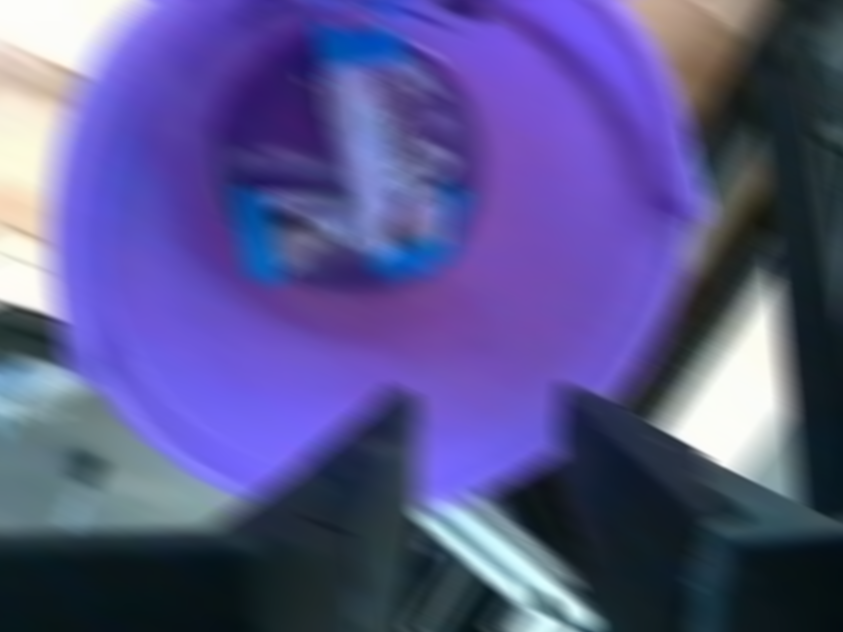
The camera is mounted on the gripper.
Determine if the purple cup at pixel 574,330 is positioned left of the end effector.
No
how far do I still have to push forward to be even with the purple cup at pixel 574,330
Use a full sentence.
Measured along the approach axis, the fingertips are short of the purple cup at pixel 574,330 by 7.1 centimeters.
